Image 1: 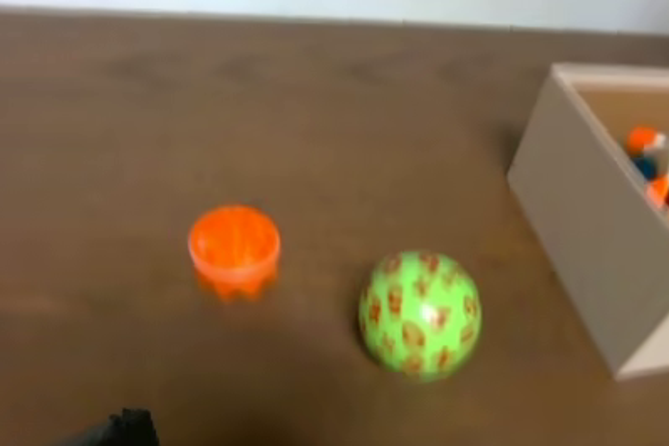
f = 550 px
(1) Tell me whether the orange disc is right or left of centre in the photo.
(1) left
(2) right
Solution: 1
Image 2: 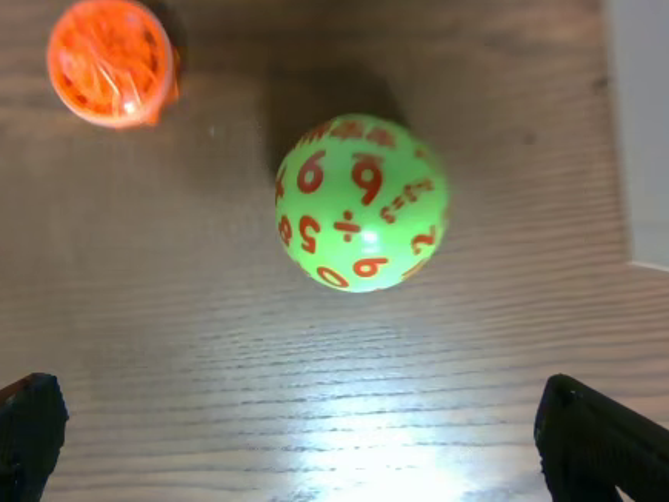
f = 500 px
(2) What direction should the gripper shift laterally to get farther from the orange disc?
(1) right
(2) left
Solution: 1
